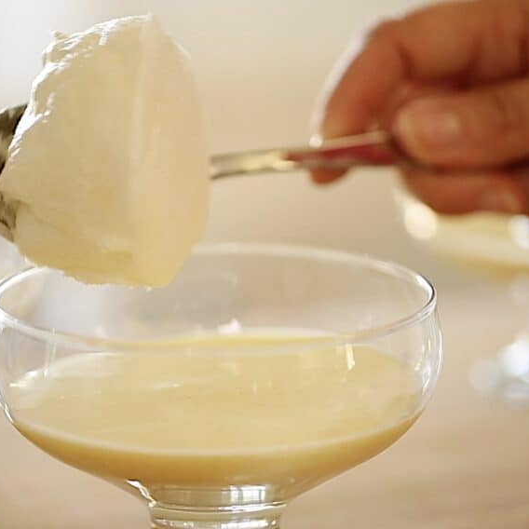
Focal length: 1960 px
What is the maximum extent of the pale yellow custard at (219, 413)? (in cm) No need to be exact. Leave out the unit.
8
